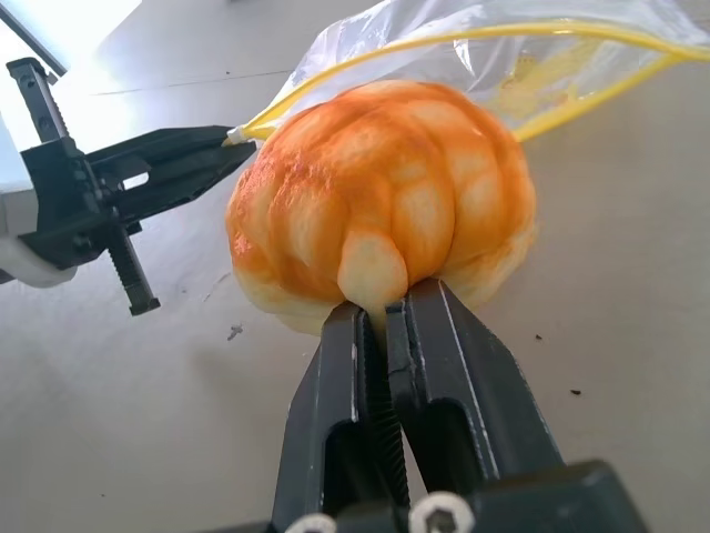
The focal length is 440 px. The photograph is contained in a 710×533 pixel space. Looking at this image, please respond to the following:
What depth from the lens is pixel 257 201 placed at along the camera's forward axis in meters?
0.094

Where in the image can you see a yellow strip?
(566, 28)

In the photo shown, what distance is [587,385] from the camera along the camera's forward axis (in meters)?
0.148

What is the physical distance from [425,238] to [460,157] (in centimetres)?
1.8

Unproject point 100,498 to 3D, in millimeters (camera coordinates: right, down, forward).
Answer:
(-118, 109, 205)

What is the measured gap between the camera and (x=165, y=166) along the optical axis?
0.192m

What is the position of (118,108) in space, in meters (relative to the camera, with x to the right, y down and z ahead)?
(-0.245, -0.168, 0.459)

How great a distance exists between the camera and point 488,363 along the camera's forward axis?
0.064 meters

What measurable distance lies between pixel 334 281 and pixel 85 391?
22.7 centimetres

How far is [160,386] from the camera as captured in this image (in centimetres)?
23.0

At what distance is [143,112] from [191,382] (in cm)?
32.1

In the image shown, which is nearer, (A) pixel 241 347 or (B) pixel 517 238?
(B) pixel 517 238

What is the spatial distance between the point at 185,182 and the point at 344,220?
0.466 ft

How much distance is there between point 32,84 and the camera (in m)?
0.173

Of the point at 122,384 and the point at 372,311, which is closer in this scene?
the point at 372,311

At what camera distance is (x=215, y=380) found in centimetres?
22.0

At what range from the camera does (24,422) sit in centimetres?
24.7
